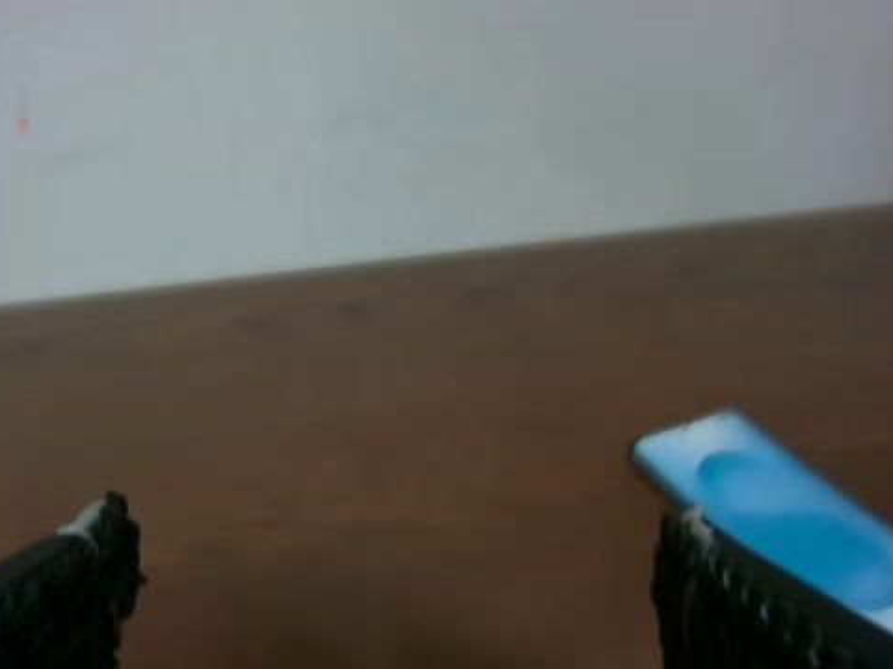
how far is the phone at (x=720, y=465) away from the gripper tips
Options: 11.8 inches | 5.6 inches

11.8 inches

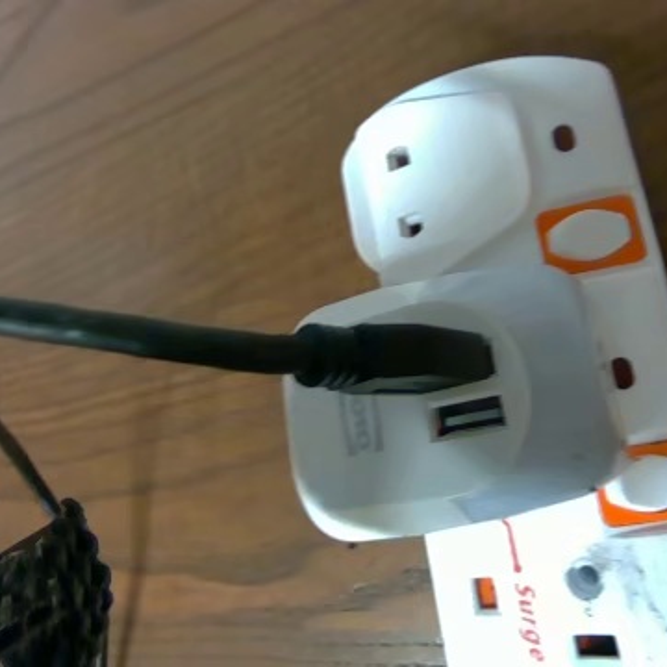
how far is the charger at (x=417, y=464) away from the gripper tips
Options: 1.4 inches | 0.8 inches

0.8 inches

